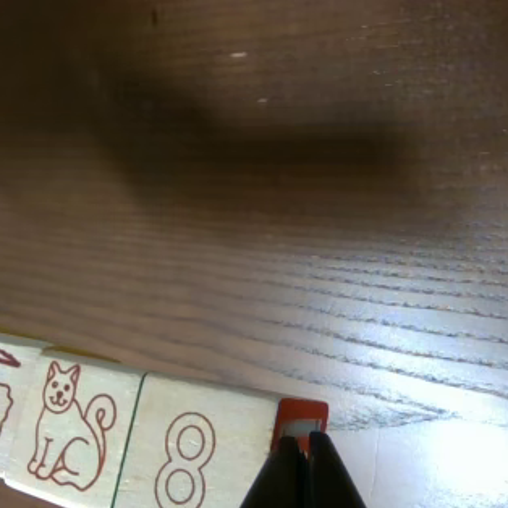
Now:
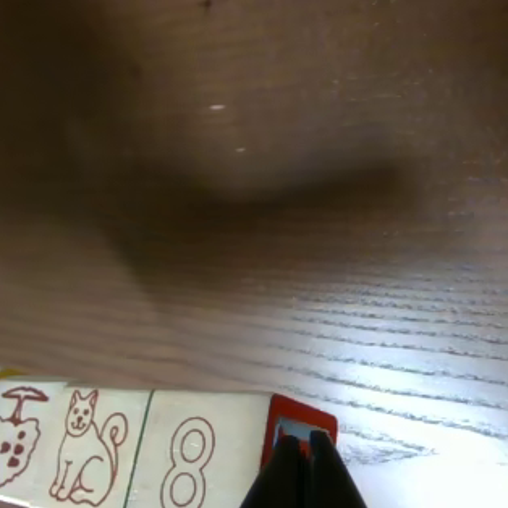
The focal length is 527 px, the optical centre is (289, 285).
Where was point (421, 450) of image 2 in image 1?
[442, 413]
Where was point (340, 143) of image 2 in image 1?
[367, 92]
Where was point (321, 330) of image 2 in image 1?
[341, 289]
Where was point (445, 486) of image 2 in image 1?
[465, 450]
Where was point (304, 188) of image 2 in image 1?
[328, 141]
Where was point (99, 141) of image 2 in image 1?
[115, 92]
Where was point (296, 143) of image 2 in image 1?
[320, 93]
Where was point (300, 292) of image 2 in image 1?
[320, 249]
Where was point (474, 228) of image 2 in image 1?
[506, 184]
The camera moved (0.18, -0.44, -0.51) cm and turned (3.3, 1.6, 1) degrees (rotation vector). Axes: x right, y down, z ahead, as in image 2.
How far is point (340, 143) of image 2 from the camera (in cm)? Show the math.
In image 1: (367, 92)
Lens distortion: small
With the camera's turn undone = (367, 92) rotated by (-3.3, -1.6, -1) degrees = (348, 125)
Shift in y = 125 − 143 = -18 px
Pixels from centre = 125 − 285 = -160 px
Depth = (focal length × move down − pixels from centre × move ahead) ÷ shift = (527 × (-0.44) − (-160) × (-0.51)) ÷ (-18) = (-231.88 − 81.6) ÷ (-18) = -313.48 ÷ (-18) = 17.4 cm
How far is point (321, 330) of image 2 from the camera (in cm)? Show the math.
In image 1: (341, 289)
Lens distortion: small
With the camera's turn undone = (341, 289) rotated by (-3.3, -1.6, -1) degrees = (327, 319)
Shift in y = 319 − 330 = -11 px
Pixels from centre = 319 − 285 = 34 px
Depth = (focal length × move down − pixels from centre × move ahead) ÷ shift = (527 × (-0.44) − 34 × (-0.51)) ÷ (-11) = (-231.88 − (-17.34)) ÷ (-11) = -214.54 ÷ (-11) = 19.5 cm
